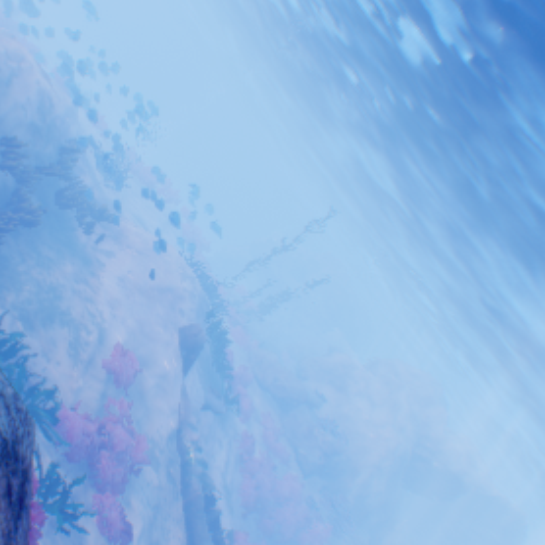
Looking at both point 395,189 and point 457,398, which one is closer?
point 395,189

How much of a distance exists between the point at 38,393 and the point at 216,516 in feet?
24.7

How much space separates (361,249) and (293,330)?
502 inches

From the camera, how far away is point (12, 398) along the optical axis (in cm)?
439

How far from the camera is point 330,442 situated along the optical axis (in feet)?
99.5

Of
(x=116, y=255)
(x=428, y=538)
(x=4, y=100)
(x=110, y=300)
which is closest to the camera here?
(x=4, y=100)

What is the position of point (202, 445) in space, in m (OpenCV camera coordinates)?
(-2.39, 5.72, 20.62)

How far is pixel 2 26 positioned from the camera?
102 feet

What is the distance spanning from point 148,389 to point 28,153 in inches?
312

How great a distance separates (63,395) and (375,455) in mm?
21543

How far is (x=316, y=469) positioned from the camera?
30.2 m

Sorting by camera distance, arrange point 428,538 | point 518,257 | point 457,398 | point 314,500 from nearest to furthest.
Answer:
1. point 518,257
2. point 314,500
3. point 428,538
4. point 457,398

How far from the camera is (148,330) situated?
20.0m

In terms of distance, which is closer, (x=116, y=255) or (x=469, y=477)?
(x=116, y=255)

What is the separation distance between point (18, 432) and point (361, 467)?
2967cm

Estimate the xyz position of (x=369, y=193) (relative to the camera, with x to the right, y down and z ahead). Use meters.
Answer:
(5.48, -4.81, 40.28)

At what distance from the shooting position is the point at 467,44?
1624 cm

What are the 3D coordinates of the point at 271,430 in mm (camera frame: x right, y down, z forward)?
(-258, 7032, 28526)

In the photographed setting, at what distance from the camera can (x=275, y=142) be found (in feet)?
251

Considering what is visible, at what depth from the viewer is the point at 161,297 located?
71.2 ft

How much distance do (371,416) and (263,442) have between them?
940 cm

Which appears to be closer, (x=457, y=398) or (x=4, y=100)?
(x=4, y=100)

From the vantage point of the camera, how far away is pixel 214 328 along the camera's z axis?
922 inches
